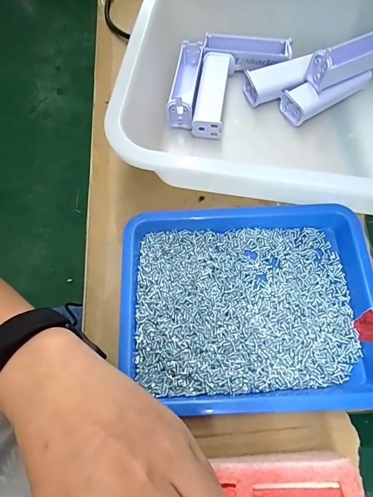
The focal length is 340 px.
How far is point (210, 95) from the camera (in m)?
0.37
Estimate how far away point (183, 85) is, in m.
0.38
